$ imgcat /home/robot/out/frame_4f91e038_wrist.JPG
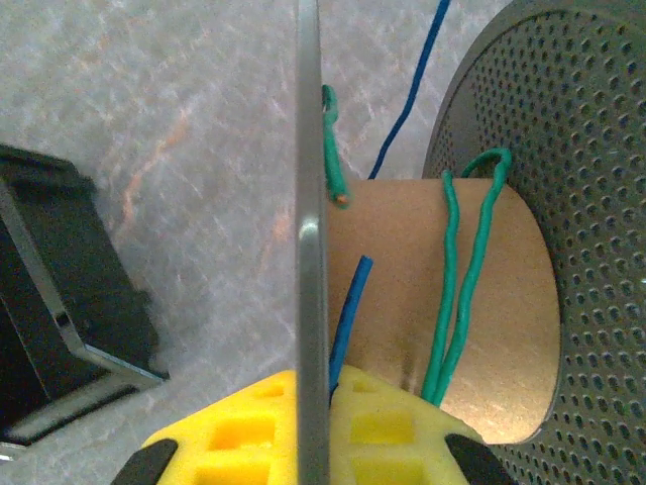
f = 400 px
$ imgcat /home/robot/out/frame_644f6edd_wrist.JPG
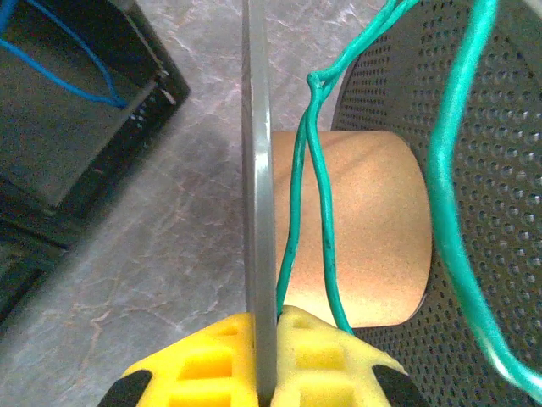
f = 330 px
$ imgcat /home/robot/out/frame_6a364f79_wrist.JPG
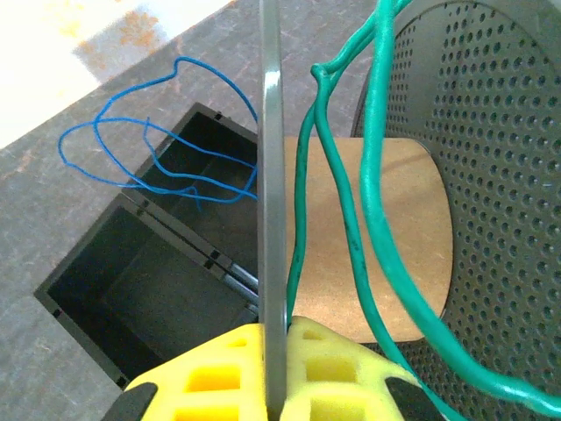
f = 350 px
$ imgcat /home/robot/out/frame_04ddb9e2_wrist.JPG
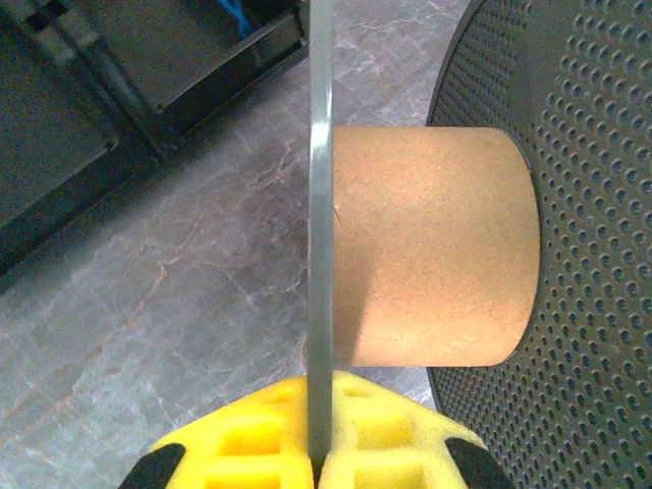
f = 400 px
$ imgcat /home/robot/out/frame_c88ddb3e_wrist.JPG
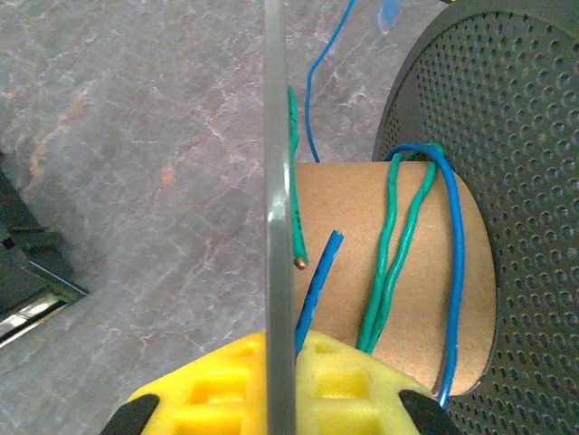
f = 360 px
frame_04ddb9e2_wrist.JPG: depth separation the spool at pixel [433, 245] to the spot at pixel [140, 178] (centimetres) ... 11.4
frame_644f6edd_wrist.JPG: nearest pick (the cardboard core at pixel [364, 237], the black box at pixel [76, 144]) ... cardboard core
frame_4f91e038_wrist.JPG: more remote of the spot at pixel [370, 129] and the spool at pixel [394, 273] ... spot at pixel [370, 129]
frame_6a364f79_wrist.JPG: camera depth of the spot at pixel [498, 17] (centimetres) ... 8.8
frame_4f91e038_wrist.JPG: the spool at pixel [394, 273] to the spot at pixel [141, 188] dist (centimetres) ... 22.5
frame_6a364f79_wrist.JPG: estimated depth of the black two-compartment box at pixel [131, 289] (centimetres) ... 37.7
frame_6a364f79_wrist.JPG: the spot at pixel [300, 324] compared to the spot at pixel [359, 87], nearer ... spot at pixel [300, 324]
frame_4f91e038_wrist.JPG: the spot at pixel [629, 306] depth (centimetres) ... 8.3
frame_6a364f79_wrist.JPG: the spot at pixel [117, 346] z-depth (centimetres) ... 30.7
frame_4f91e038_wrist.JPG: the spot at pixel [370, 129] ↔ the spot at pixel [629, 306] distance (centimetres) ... 19.7
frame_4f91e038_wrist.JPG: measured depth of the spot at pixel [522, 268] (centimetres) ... 10.9
